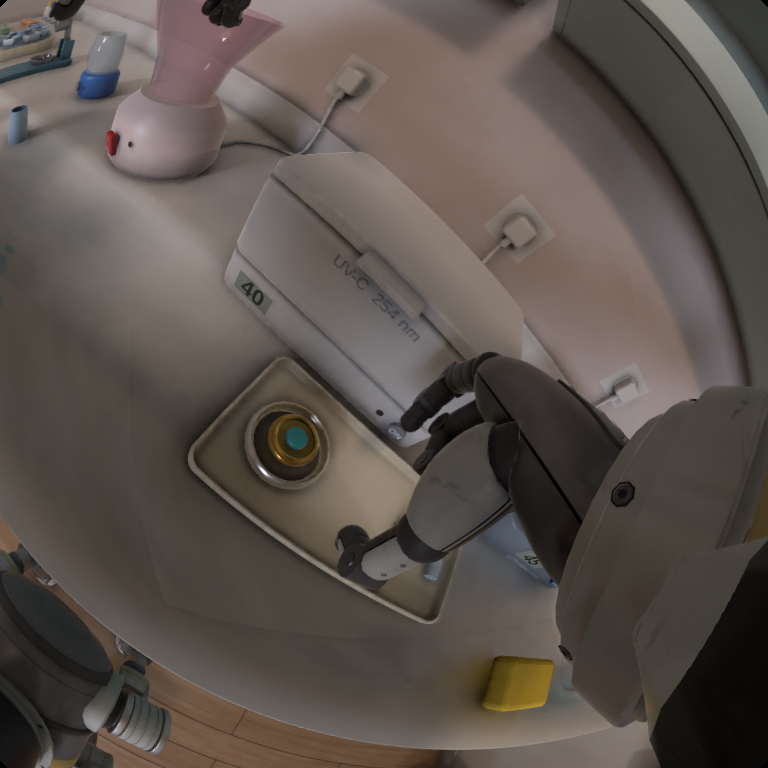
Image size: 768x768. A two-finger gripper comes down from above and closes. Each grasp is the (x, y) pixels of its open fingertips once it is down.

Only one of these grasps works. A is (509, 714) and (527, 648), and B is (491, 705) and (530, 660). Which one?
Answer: A

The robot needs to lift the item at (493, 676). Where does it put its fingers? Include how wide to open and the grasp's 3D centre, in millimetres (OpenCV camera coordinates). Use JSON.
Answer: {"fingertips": [[504, 714], [520, 649]], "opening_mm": 84, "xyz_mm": [145, 335, 233]}

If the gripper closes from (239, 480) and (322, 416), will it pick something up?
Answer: No

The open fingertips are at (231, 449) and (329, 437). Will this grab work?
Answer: Yes

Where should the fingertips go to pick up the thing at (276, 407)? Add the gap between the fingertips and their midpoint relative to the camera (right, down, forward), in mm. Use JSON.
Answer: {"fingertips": [[250, 400], [319, 493]], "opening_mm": 86, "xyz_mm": [-74, 47, 228]}

